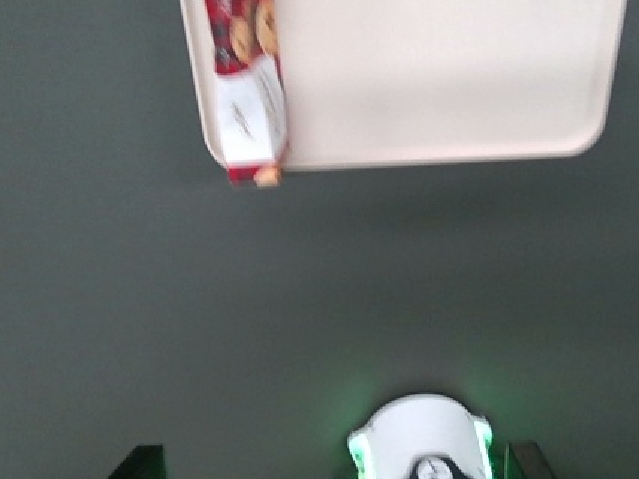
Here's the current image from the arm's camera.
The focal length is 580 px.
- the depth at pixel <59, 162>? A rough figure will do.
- 54 centimeters
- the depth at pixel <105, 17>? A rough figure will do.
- 49 centimeters
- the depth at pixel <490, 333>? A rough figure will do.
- 63 centimeters
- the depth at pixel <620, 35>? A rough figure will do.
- 46 centimeters
